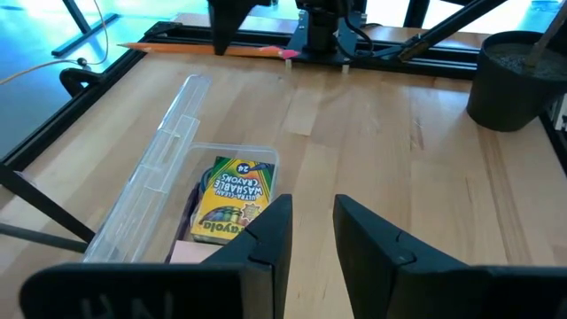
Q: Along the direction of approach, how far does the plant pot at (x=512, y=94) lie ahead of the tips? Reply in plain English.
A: Something like 0.270 m.
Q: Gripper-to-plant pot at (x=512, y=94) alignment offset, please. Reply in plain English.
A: 0.275 m to the right and 0.014 m up in the tool frame.
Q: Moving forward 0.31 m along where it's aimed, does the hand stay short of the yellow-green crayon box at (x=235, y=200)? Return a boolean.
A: False
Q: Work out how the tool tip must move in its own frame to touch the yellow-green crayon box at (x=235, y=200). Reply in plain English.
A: The fingertips will meet the yellow-green crayon box at (x=235, y=200) after a gripper-frame move of 0.065 m to the left, 0.087 m down and 0.176 m forward.
